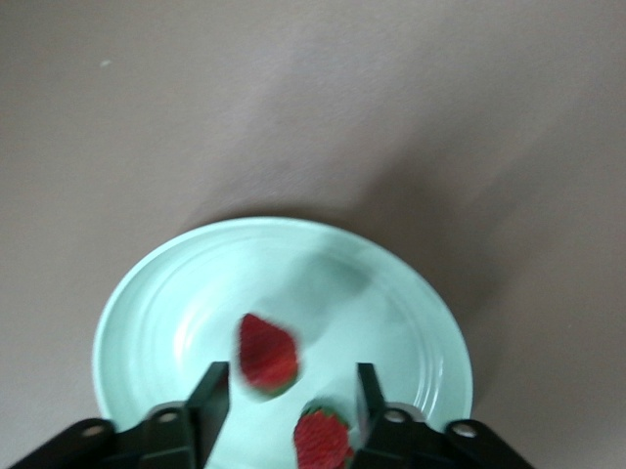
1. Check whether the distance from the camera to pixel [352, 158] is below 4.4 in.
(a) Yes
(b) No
b
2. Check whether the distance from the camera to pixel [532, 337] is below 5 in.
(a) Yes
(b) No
b
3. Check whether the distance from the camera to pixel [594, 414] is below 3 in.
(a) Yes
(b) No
b
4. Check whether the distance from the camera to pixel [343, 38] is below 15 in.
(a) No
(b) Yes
b
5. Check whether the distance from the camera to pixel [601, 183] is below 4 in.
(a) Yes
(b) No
b
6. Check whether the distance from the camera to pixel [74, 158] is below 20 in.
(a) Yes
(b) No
a
